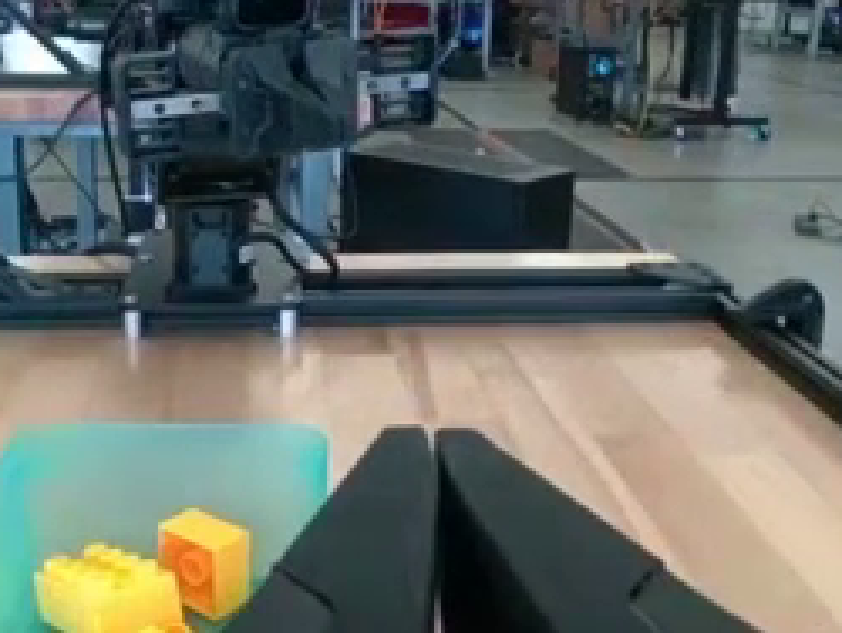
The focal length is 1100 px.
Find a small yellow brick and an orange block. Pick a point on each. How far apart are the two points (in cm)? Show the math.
Small yellow brick: at (102, 590), depth: about 38.7 cm
Orange block: at (200, 540), depth: about 39.2 cm
Difference across the image: about 3.8 cm
Depth difference = 39.2 - 38.7 = 0.5 cm
Distance = sqrt(difference across the image^2 + depth difference^2) = sqrt(3.8^2 + 0.5^2) = 3.8 cm
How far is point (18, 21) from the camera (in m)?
2.184
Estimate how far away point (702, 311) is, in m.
0.805
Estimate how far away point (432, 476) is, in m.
0.093
